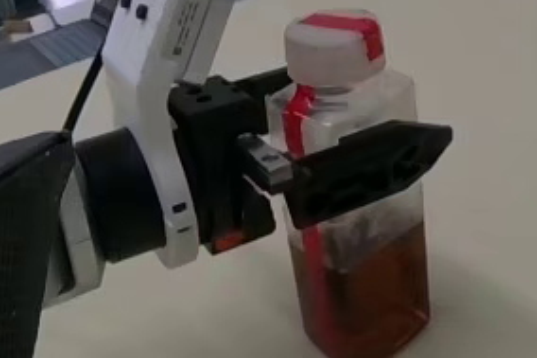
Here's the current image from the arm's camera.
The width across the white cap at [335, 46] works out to 0.037m.
